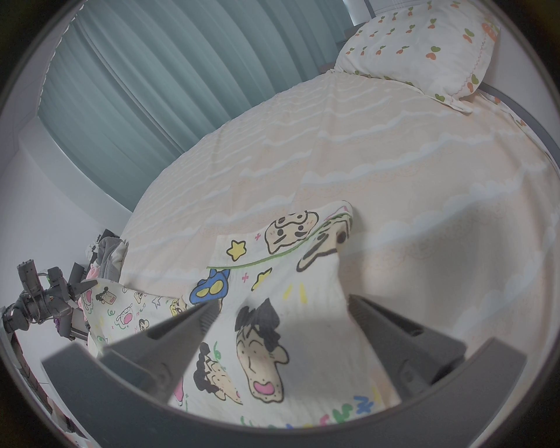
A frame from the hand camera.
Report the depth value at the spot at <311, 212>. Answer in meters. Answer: About 0.13 meters.
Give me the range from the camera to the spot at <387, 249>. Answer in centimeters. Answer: Roughly 9 centimeters from the viewpoint.
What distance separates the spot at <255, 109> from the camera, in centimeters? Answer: I'd estimate 62 centimeters.
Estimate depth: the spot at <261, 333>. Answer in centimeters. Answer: It's 6 centimeters away.
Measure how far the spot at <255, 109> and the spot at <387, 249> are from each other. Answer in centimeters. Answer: Best guess: 80 centimeters.
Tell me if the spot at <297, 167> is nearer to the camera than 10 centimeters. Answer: No
